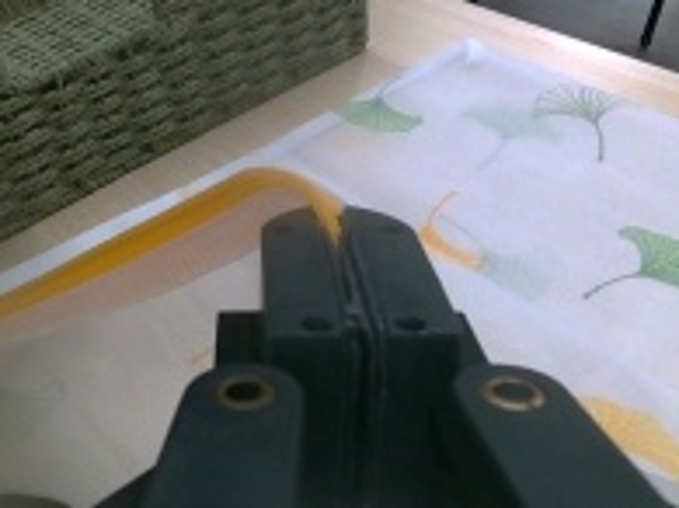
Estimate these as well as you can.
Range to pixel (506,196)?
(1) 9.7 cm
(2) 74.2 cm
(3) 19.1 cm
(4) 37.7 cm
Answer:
4
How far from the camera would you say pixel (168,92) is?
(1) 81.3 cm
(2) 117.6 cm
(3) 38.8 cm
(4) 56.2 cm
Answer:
3
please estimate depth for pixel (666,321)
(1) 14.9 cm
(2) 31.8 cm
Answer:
2
